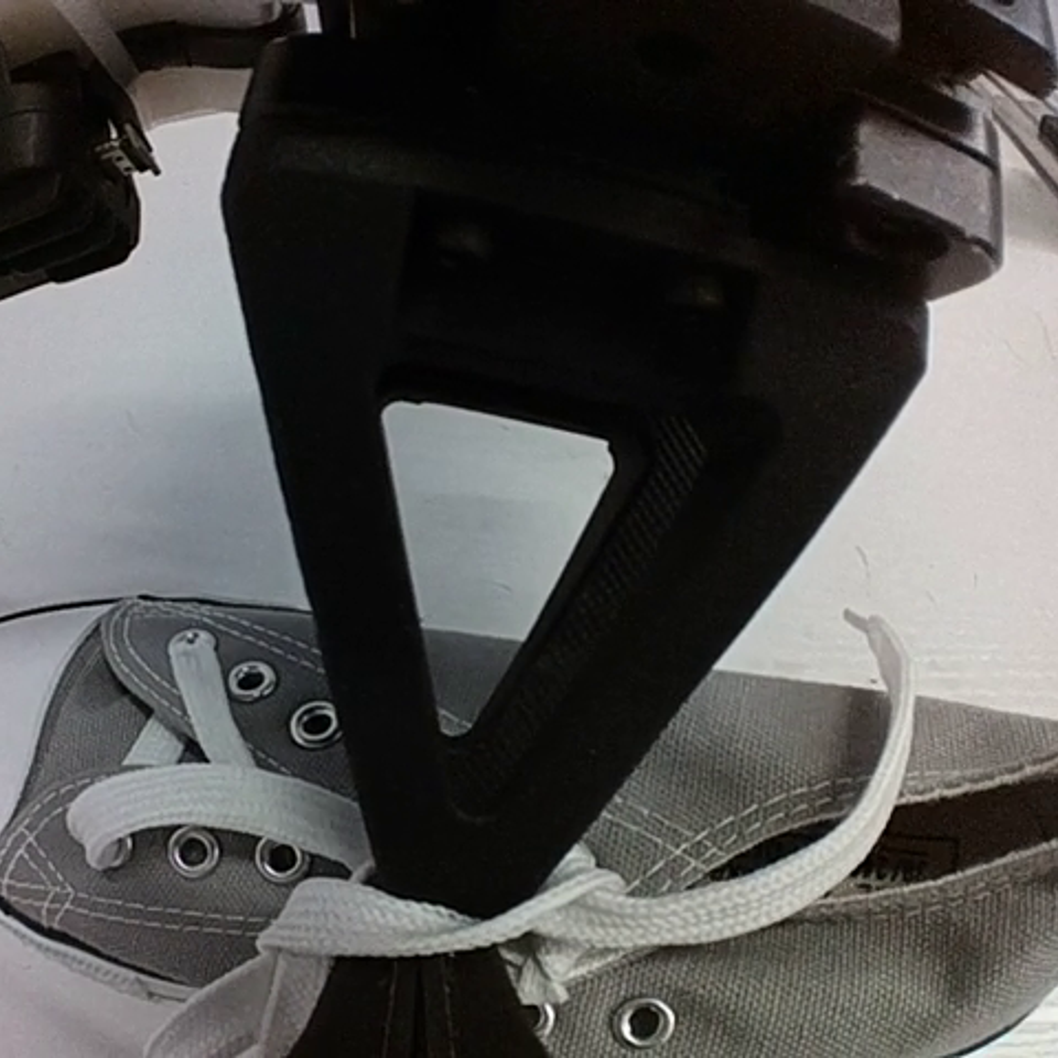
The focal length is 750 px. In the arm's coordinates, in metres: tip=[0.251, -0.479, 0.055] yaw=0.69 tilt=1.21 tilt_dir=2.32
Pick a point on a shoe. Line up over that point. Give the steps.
Shoe: pixel (60, 732)
Where the gripper would land: (428, 894)
Error right in the picture ≈ -0.073 m
Error up in the picture ≈ 0.031 m
Picture right, in the arm's axes = (cos(yaw), sin(yaw)) = (cos(0.69), sin(0.69)) = (0.771, 0.637)
Picture up, in the arm's axes = (-sin(yaw), cos(yaw)) = (-0.637, 0.771)
Move = error right × picture right + error up × picture up = -0.073 × (0.771, 0.637) + 0.031 × (-0.637, 0.771) = (-0.076, -0.023) m
Target = tip + move = (0.251, -0.479) + (-0.076, -0.023) = (0.175, -0.502) m
Length of the move = √((-0.076)² + (-0.023)²) = 0.079 m
Lined up before moving (within 0.02 m)? 0.079 ≥ 0.02, so no
